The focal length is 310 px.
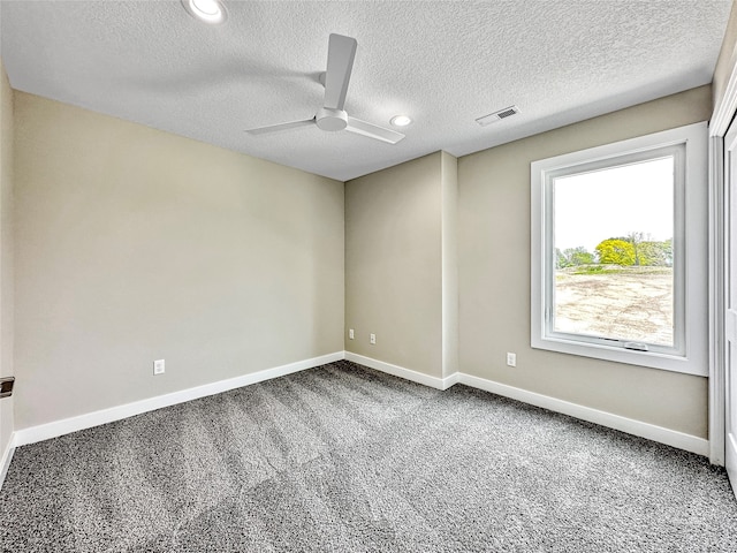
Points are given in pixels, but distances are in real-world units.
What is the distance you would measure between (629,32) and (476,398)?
2.77 meters

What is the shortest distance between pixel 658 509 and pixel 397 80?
2784 millimetres

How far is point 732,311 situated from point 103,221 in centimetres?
420

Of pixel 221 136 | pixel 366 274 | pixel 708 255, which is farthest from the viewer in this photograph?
pixel 366 274

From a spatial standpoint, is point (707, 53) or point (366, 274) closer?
point (707, 53)

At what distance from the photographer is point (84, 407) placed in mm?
2375

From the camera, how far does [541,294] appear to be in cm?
278

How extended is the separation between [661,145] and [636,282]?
0.97 metres

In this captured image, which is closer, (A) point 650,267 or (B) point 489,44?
(B) point 489,44

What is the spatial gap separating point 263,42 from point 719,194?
2.80 metres

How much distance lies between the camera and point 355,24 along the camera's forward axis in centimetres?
157

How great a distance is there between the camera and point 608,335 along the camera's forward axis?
8.21ft

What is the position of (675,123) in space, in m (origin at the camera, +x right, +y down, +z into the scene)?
(2.09, -1.04, 2.14)

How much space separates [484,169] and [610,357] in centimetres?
197

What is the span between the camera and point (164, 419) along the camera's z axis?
8.27 feet

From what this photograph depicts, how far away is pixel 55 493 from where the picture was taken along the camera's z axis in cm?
169

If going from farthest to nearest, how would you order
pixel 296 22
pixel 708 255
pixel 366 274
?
pixel 366 274 > pixel 708 255 > pixel 296 22

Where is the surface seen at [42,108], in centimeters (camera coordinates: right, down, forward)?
(-229, -118, 221)

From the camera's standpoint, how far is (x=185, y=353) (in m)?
2.87

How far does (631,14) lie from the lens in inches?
59.3

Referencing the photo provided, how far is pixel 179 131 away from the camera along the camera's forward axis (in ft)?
9.03

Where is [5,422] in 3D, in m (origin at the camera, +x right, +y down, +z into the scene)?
(-2.22, 0.89, 1.92)

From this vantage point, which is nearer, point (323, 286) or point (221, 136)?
point (221, 136)
